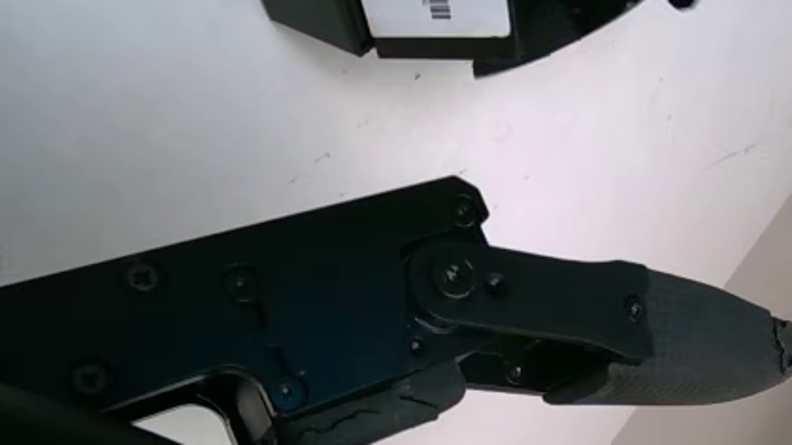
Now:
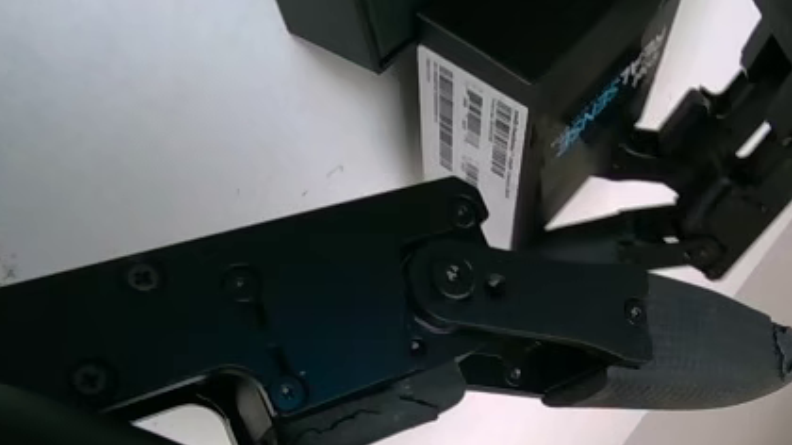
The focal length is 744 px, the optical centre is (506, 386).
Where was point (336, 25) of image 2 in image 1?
[317, 10]
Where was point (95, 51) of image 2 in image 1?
[76, 40]
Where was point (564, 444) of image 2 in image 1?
[561, 431]
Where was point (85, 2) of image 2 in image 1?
out of view
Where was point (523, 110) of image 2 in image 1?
moved
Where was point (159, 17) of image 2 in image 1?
[139, 5]
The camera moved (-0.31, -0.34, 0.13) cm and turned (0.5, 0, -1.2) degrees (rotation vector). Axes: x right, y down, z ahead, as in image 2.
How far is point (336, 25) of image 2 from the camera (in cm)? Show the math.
Same point in image 1: (317, 10)
Lens distortion: small
Corrected for the turn = (317, 10) rotated by (-0.5, 0, 1.2) degrees = (326, 14)
Parallax in y = 14 - 25 = -11 px
Pixels from centre = 14 - 386 = -372 px
Depth = (focal length * move down - pixels from centre * move ahead) / parallax = (744 * (-0.34) - (-372) * 0.13) / (-11) = (-252.96 - (-48.36)) / (-11) = -204.6 / (-11) = 18.6 cm
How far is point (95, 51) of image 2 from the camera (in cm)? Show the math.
Same point in image 1: (76, 40)
Lens distortion: small
Corrected for the turn = (76, 40) rotated by (-0.5, 0, 1.2) degrees = (85, 39)
Parallax in y = 39 - 51 = -12 px
Pixels from centre = 39 - 386 = -347 px
Depth = (focal length * move down - pixels from centre * move ahead) / parallax = (744 * (-0.34) - (-347) * 0.13) / (-12) = (-252.96 - (-45.11)) / (-12) = -207.85 / (-12) = 17.3 cm
